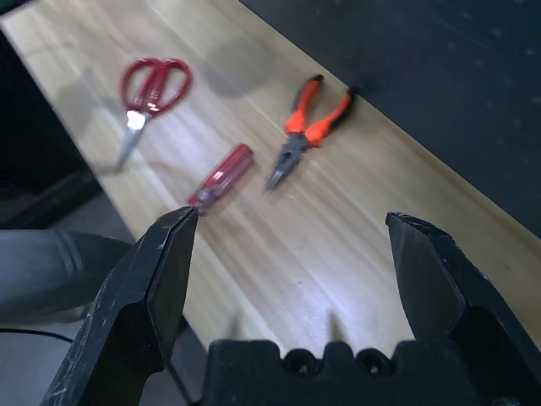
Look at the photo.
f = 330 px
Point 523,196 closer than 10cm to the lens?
no
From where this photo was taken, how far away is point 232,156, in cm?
The depth is 34.8cm.
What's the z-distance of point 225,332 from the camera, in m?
It's about 0.288m away.
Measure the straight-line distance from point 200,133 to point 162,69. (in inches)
~4.5in
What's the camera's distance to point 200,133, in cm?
Estimated at 38.6cm.
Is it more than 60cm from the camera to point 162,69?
no
